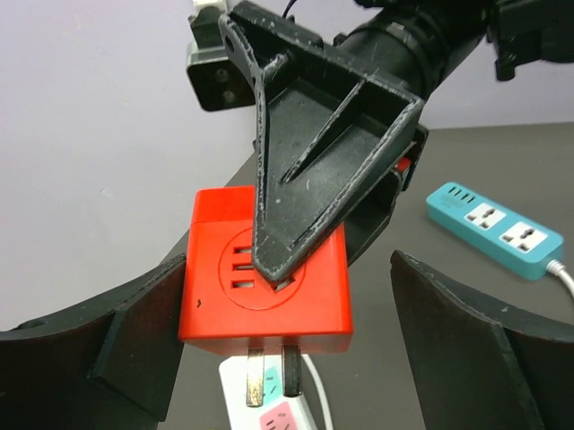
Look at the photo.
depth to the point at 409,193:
53.8 cm
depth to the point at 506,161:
50.4 cm
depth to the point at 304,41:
14.1 cm
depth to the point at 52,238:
53.5 cm
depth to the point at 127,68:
59.6 cm
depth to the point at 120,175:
60.8 cm
